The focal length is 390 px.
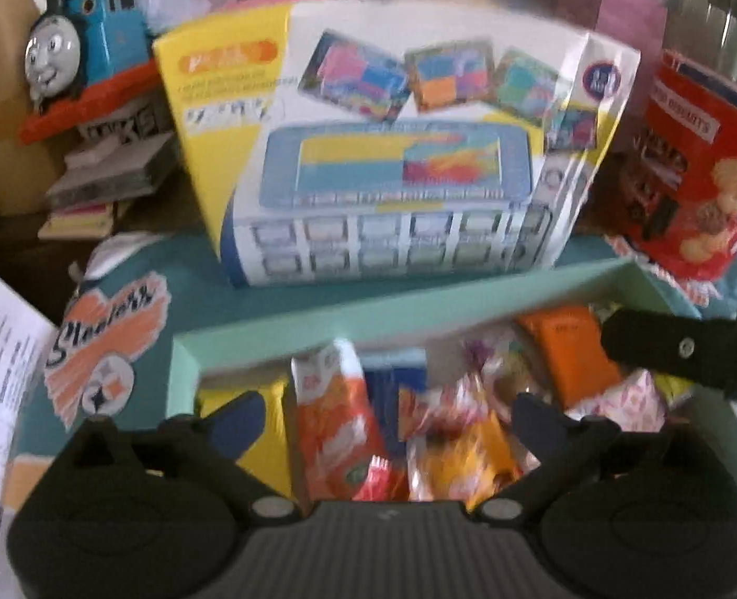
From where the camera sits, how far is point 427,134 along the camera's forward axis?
0.792 feet

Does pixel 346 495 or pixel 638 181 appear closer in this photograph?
pixel 346 495

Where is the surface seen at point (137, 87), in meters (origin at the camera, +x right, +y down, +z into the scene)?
(-0.270, -0.243, 0.341)

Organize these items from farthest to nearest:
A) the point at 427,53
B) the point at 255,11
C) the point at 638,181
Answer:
the point at 638,181 > the point at 427,53 > the point at 255,11

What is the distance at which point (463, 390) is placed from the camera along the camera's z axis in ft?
0.80

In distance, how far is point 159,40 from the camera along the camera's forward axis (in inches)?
6.69

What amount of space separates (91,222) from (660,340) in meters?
0.55

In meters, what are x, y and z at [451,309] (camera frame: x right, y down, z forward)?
(0.062, 0.008, 0.288)

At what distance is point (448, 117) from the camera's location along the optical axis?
0.758 ft

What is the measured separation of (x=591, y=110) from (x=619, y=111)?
0.02 meters

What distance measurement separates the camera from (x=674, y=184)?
301mm

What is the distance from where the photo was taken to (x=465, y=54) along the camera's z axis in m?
0.20

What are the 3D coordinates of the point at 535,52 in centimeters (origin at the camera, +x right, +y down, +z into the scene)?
(10.3, -15.5, 19.2)

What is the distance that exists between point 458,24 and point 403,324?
210 mm

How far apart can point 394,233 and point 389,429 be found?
0.16 metres

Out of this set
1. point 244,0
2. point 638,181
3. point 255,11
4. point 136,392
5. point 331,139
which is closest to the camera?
point 255,11

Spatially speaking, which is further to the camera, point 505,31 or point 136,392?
point 136,392

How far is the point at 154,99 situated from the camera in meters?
0.47

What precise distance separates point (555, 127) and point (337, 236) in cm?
18.9

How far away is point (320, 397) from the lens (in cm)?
26.1

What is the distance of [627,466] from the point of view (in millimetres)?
73

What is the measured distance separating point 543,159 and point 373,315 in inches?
6.82

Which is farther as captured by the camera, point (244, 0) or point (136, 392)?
point (244, 0)
